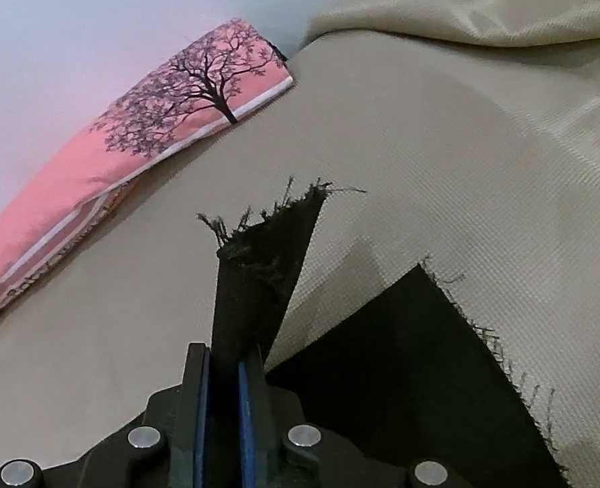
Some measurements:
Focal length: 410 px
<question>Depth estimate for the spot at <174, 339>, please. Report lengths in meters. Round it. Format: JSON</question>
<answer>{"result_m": 0.34}</answer>
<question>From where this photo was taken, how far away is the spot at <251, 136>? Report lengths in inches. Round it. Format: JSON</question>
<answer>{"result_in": 17}</answer>
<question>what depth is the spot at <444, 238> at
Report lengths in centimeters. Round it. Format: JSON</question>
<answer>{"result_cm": 27}</answer>
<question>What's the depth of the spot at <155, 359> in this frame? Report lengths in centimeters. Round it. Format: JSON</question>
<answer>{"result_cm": 34}</answer>
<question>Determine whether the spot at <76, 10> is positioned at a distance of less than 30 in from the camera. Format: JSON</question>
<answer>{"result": true}</answer>
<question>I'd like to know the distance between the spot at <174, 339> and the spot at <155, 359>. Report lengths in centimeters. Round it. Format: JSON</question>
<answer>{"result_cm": 3}</answer>
